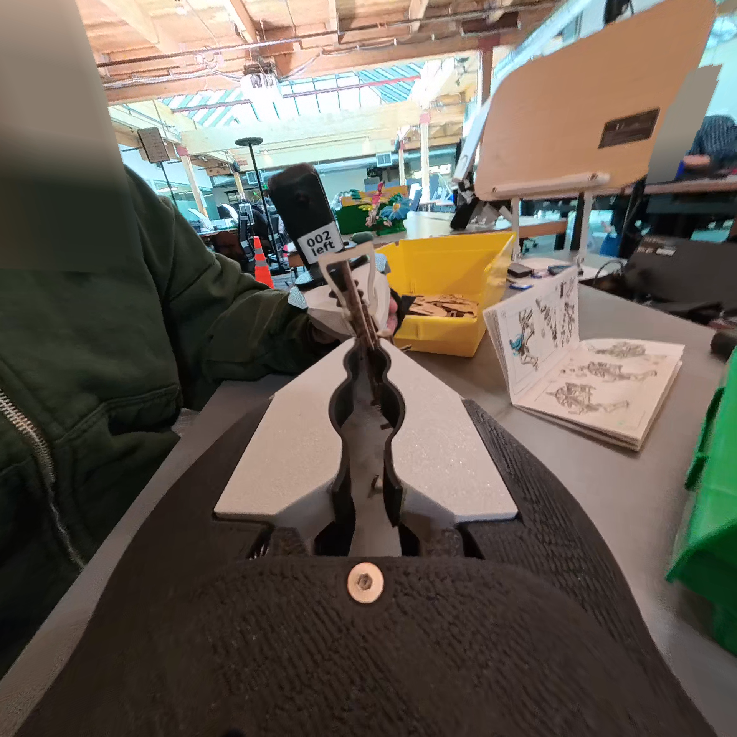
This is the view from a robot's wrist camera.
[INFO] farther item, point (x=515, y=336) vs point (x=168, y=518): point (x=515, y=336)
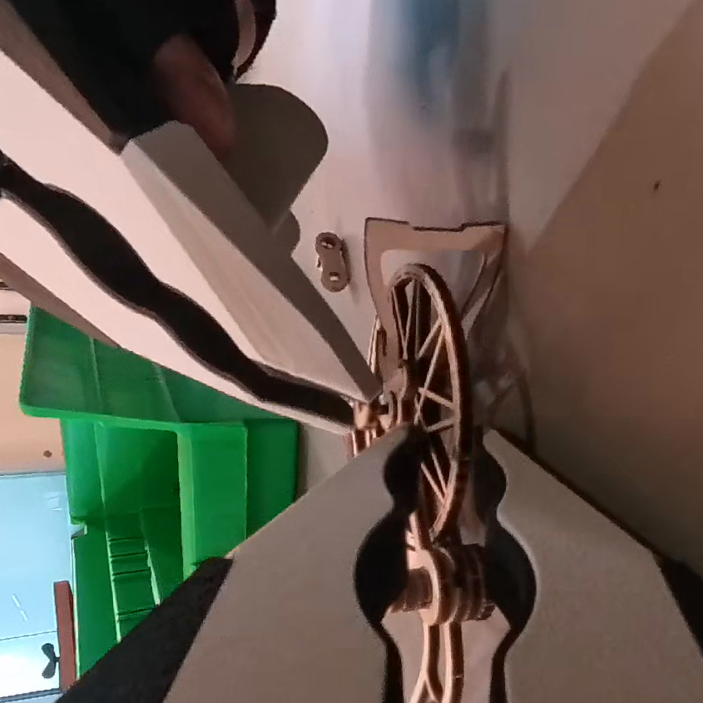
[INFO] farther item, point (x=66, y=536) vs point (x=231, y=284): point (x=66, y=536)
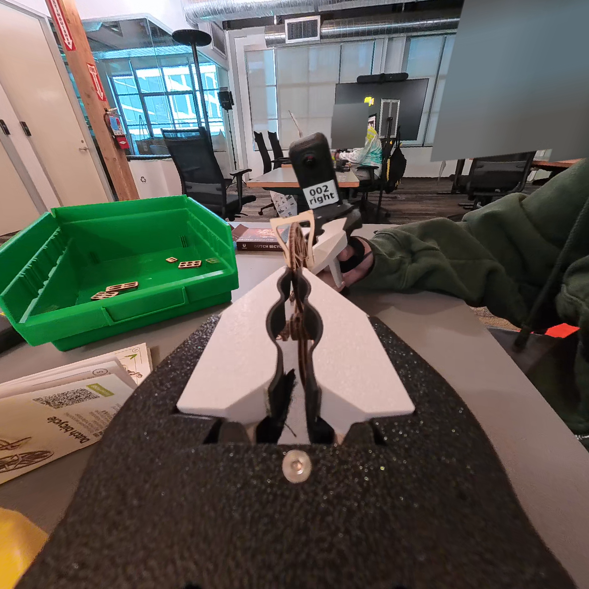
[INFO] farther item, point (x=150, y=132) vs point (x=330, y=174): point (x=150, y=132)
